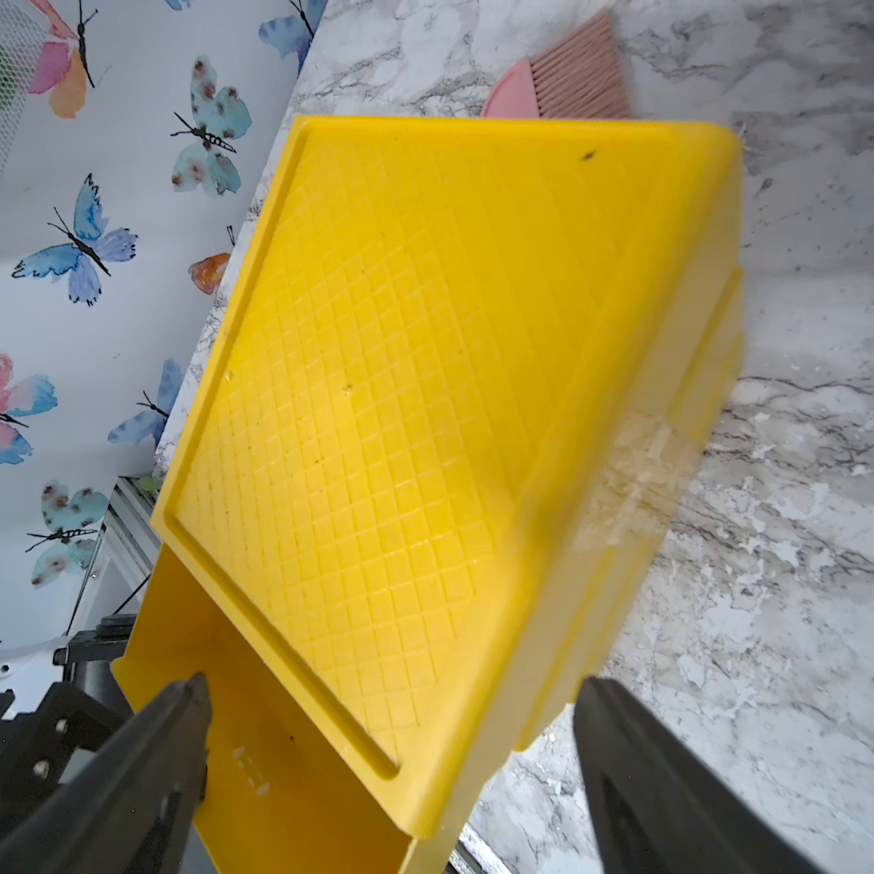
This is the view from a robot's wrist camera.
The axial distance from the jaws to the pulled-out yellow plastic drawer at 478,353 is 3.6 in.
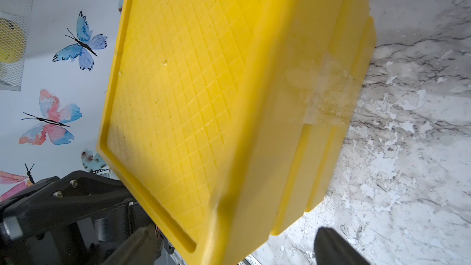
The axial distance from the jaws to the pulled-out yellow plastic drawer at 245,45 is 2.2 in.
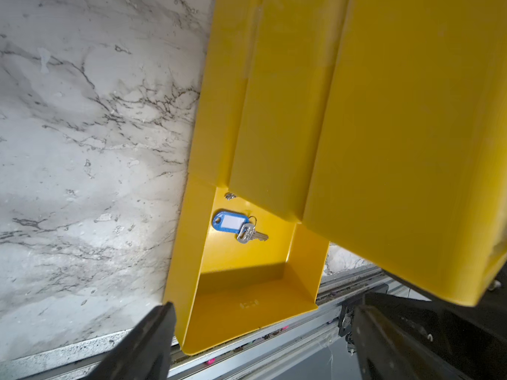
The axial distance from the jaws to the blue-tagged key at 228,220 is 6.5 in.
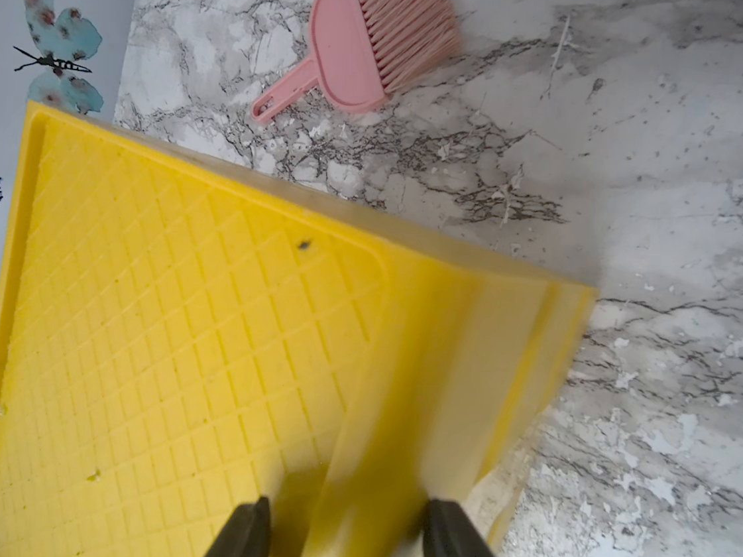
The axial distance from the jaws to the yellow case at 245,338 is 1.0 in.
